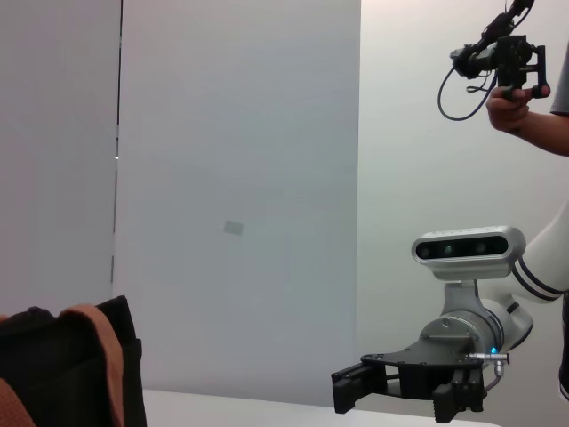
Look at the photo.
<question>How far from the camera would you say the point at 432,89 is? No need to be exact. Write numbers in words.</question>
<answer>One hundred sixty-eight centimetres.</answer>
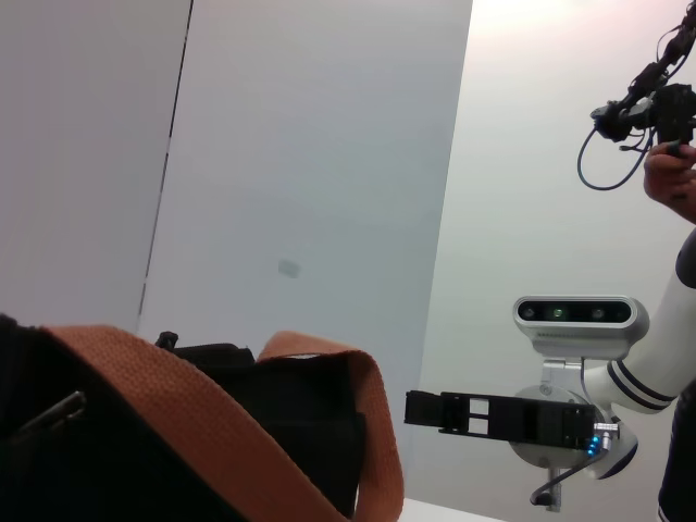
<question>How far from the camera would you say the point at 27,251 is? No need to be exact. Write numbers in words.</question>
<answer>Sixty-nine centimetres.</answer>
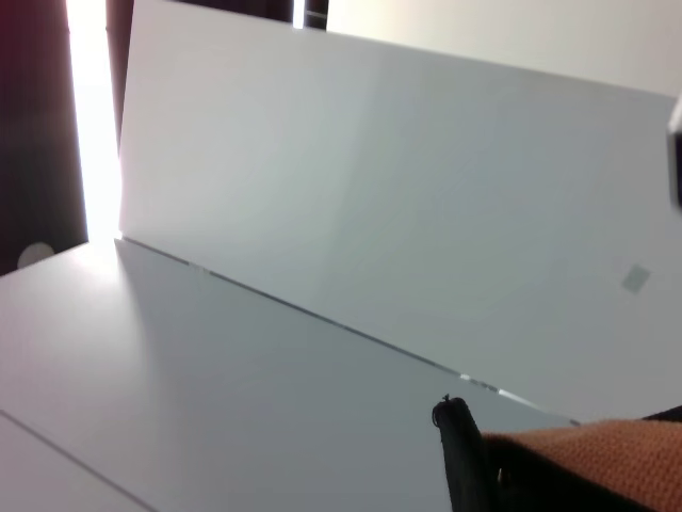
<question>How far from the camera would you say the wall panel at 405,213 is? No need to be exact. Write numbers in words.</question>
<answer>Eighty-one centimetres.</answer>
